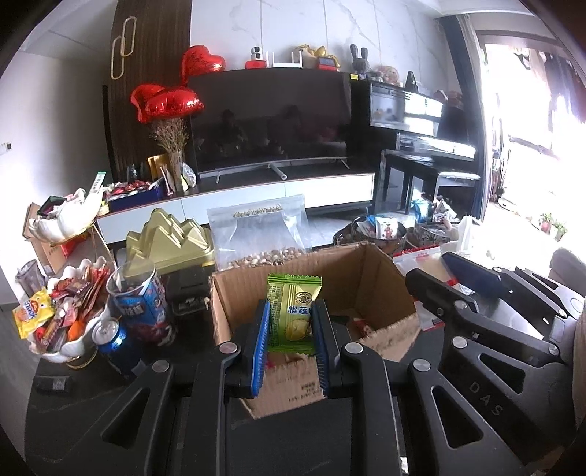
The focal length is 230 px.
the open cardboard box located at (384, 267) depth estimate = 11.9 in
farther one between point (306, 321) and the gold mountain-shaped tin located at (168, 238) = the gold mountain-shaped tin located at (168, 238)
range the open cardboard box located at (384, 267) to the gold mountain-shaped tin located at (168, 238) = 14.9 in
the blue can located at (114, 342) ↔ point (306, 321) distance = 11.3 in
depth reading for the snack tub located at (143, 304) = 11.1 in
shallower of point (407, 77) and point (403, 323) = point (403, 323)
point (465, 312) depth estimate = 3.2 in
